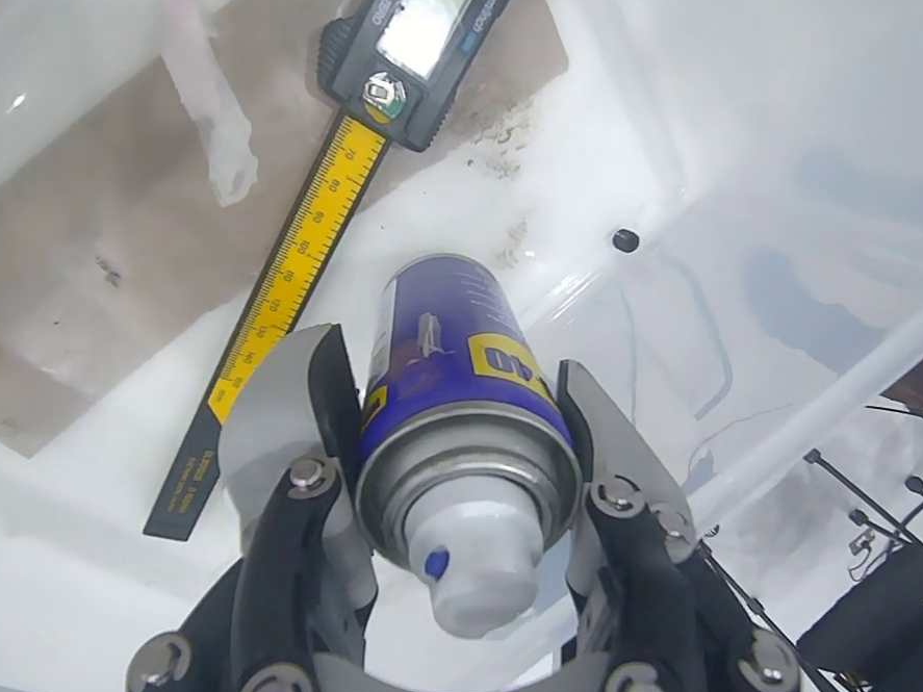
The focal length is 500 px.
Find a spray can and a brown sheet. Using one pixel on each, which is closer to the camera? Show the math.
Spray can: at (471, 471), depth ≈ 9.0 cm
Brown sheet: at (106, 246), depth ≈ 13.7 cm
Depths: 9.0 < 13.7
Closer to the camera: spray can
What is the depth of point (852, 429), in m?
1.545
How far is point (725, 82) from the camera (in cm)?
16.9
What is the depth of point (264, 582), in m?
0.076
